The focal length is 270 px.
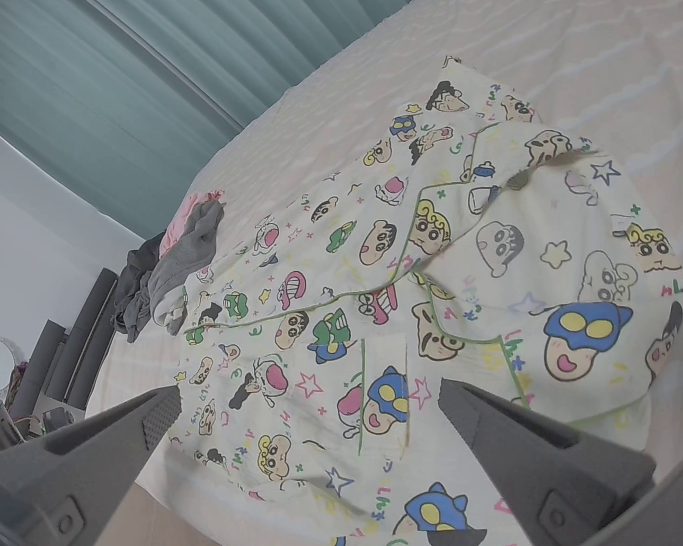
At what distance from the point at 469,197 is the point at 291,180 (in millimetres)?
368

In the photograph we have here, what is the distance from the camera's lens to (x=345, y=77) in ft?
2.23

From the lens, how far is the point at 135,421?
0.06m

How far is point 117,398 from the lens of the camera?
1.734 feet

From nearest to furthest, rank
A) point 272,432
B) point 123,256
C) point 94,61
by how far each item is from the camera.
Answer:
point 272,432 → point 94,61 → point 123,256

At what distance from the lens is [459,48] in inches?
14.99

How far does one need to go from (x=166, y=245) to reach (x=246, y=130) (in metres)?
0.80

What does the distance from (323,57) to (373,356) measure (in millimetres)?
1549

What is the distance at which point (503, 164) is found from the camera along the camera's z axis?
0.21 metres

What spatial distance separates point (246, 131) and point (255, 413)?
1.31m

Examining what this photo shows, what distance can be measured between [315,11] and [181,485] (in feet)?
5.66

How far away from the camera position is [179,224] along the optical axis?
2.442ft

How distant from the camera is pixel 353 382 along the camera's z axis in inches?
8.94

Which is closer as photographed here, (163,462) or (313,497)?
(313,497)

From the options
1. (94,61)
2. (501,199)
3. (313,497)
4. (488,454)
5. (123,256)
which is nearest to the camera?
(488,454)

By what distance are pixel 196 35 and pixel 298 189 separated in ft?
4.59

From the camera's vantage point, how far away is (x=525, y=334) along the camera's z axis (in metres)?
0.15

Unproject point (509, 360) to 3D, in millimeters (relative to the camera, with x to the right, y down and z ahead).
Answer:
(102, 53, 152)

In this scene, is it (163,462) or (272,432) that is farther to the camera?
(163,462)

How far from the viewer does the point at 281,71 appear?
4.082 ft

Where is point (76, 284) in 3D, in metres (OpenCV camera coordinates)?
(-2.298, 0.148, 1.734)

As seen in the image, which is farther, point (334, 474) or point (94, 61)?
point (94, 61)

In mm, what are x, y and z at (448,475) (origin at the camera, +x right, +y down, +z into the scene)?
(67, 120, 141)
